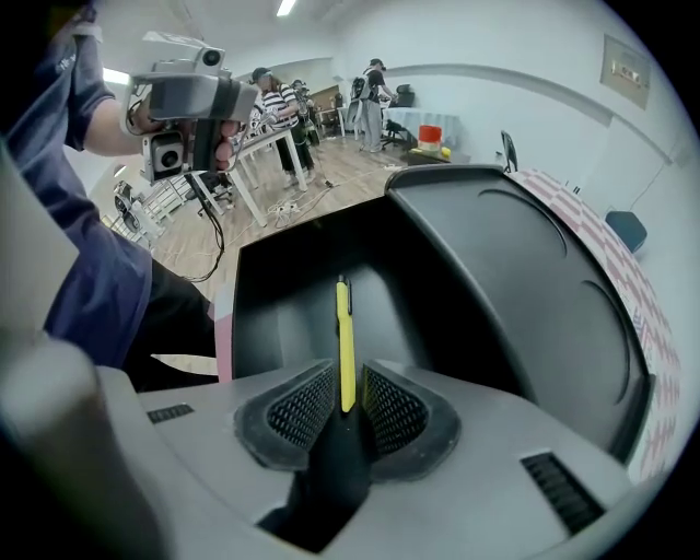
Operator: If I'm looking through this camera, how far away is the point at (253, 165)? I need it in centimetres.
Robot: roughly 324 centimeters
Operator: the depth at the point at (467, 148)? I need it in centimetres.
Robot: roughly 174 centimeters
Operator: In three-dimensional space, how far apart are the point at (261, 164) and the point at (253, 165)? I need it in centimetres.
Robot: roughly 37 centimeters
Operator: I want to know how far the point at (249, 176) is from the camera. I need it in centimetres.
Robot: roughly 223 centimeters
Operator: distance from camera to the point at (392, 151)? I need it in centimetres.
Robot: roughly 251 centimeters
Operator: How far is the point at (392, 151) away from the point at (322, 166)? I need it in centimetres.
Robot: roughly 131 centimeters
